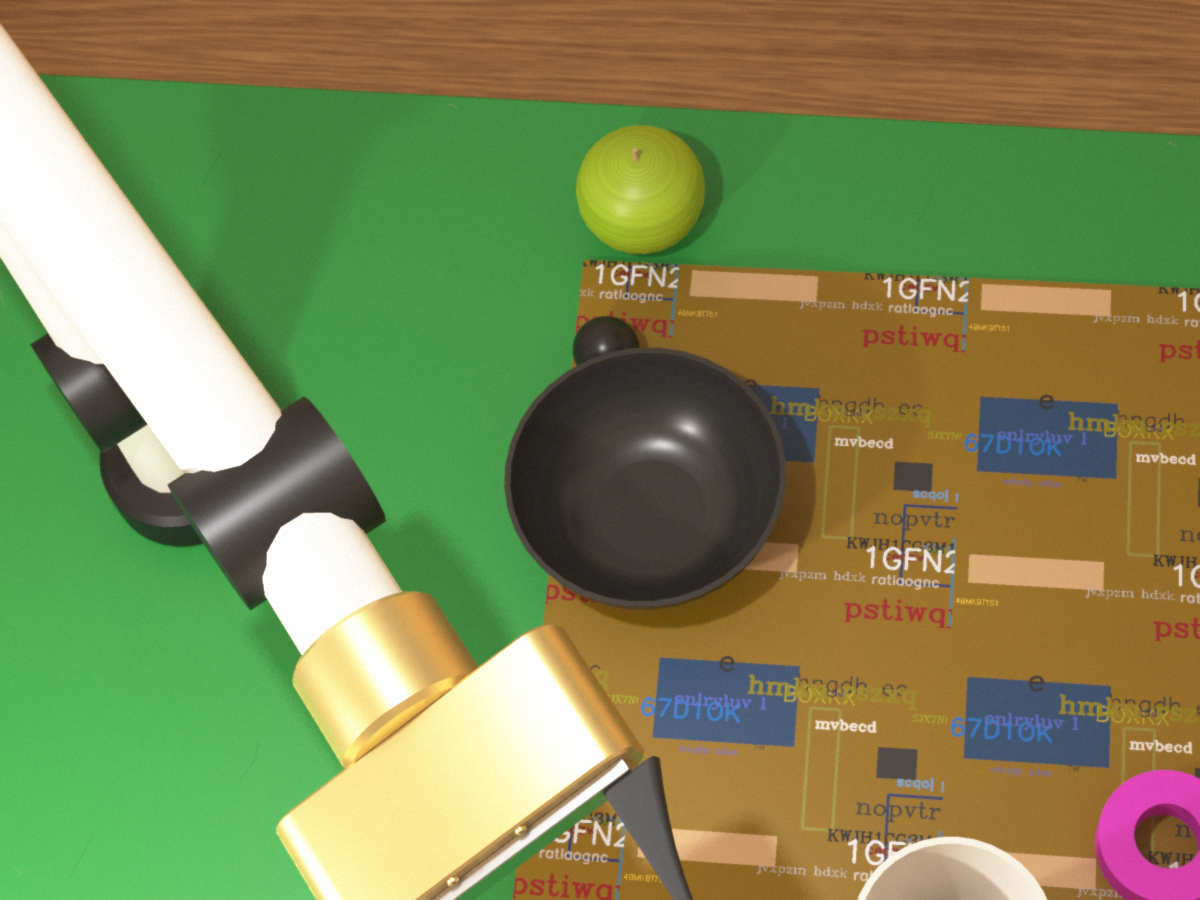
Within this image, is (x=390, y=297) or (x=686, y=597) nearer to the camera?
(x=686, y=597)

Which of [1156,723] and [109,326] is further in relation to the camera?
[1156,723]

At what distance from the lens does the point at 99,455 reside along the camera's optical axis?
1480mm

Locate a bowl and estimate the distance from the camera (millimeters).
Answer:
(645, 478), 1440 millimeters

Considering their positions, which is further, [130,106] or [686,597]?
[130,106]

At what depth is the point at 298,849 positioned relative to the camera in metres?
1.109

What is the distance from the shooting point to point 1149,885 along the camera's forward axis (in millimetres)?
1317

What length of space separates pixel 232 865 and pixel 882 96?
1102 mm

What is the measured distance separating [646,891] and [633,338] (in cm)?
28.8

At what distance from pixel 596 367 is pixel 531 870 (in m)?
0.257

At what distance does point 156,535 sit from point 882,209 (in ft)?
1.390

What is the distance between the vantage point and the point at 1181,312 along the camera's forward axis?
145.7cm

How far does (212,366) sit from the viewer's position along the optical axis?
1.141 meters

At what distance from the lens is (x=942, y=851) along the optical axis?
1247 millimetres

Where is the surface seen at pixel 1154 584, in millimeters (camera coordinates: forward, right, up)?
(1398, 279, -68)

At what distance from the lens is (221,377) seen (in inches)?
44.94

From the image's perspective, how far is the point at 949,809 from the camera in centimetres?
136.0

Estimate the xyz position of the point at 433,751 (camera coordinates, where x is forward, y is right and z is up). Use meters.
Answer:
(1.096, -0.066, -0.119)
